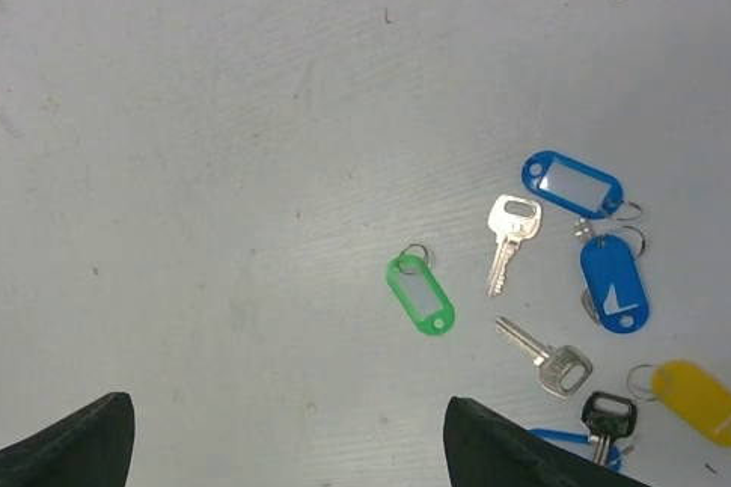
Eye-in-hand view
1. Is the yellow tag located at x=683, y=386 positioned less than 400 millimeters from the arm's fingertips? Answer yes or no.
Yes.
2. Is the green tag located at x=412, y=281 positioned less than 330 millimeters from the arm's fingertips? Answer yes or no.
Yes.
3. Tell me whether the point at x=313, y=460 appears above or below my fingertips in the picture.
Below.
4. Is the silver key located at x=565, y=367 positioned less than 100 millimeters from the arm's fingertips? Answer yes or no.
No.
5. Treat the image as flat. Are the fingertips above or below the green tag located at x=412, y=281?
Below.
